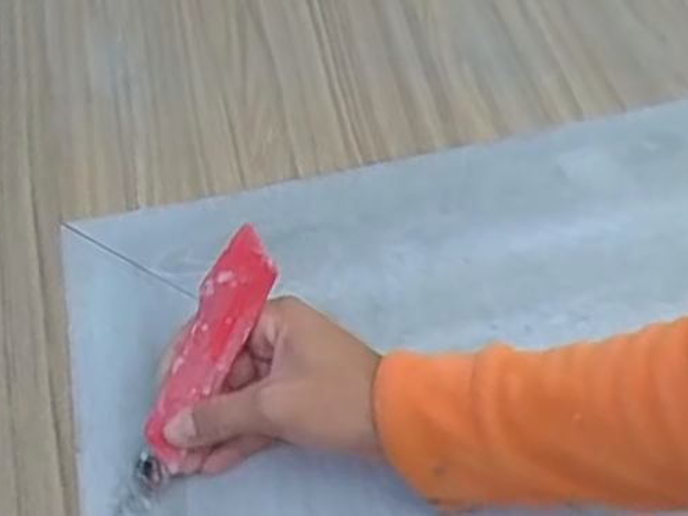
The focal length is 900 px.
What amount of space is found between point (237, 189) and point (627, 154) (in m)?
0.27

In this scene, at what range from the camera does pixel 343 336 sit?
47.8cm

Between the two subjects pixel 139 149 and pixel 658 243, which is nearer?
pixel 658 243

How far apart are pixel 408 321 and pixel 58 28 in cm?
38.0

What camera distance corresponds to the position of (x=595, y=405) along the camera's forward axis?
0.39 meters

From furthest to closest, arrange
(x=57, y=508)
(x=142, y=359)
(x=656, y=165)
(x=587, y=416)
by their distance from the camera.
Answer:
1. (x=656, y=165)
2. (x=142, y=359)
3. (x=57, y=508)
4. (x=587, y=416)

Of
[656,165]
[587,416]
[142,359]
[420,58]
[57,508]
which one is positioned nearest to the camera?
[587,416]

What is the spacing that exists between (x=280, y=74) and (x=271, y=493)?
32.6 centimetres

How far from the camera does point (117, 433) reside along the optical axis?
0.52m

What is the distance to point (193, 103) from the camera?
667 mm

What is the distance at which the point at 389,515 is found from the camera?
48.4 cm

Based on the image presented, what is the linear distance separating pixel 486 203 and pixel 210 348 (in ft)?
0.73

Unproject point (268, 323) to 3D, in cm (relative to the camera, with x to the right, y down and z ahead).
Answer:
(-4.0, 3.5, 48.0)

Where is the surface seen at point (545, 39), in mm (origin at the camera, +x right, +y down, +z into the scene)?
(155, -167, 686)

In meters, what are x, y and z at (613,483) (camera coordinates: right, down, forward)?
(0.122, 0.102, 0.403)

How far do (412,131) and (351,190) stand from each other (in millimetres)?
69

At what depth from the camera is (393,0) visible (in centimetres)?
71.9

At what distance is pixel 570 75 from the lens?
0.66 m

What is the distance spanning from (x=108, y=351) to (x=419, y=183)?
229 millimetres

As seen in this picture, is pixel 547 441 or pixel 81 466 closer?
pixel 547 441

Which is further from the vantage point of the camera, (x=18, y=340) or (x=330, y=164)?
(x=330, y=164)

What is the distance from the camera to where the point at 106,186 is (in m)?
0.62

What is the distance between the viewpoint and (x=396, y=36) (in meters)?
0.70
